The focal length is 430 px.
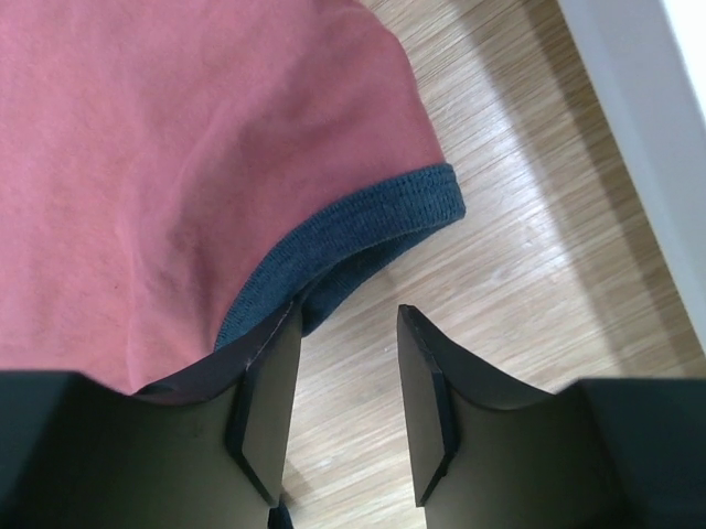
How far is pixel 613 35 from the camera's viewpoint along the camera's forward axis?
0.303ft

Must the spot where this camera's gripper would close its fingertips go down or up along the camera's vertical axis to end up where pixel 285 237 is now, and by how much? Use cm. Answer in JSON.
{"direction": "up", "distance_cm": 2.7}

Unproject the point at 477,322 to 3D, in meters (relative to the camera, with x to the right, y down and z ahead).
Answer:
(0.047, 0.022, 0.164)

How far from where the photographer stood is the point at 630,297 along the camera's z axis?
156 millimetres

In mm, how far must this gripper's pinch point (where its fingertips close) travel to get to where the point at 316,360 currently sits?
36

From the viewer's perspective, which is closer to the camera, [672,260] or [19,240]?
[672,260]

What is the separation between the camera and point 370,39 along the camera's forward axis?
0.131m

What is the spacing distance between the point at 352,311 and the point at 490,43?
0.104m

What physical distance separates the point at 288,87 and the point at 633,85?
0.308ft

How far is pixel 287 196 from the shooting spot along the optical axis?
0.145 metres

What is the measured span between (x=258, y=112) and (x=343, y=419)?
0.125 m

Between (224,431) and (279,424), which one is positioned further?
(279,424)

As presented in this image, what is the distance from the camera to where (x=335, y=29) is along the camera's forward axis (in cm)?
13.1

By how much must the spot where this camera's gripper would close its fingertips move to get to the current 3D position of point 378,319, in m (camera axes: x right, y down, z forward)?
(0.012, 0.003, 0.018)

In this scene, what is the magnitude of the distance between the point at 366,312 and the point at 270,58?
0.310ft

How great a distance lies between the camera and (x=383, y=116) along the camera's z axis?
0.438 feet

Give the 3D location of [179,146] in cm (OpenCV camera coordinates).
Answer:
(-6.0, -4.1, 14.7)

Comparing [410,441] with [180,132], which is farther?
[180,132]

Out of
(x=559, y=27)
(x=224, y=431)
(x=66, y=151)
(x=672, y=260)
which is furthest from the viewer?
(x=66, y=151)

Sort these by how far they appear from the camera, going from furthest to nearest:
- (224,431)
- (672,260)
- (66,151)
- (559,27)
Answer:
(66,151) > (559,27) > (672,260) > (224,431)

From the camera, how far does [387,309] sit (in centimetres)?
16.6

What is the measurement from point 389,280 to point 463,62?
0.079 m

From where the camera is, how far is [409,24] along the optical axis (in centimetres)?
13.8

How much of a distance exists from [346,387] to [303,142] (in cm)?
9.9

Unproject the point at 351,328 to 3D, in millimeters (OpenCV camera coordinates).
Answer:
(-1, 25, 170)

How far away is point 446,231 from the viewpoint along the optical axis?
0.155 meters

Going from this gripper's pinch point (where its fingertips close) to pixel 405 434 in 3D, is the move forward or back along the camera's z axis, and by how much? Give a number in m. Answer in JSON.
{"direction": "forward", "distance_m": 0.033}
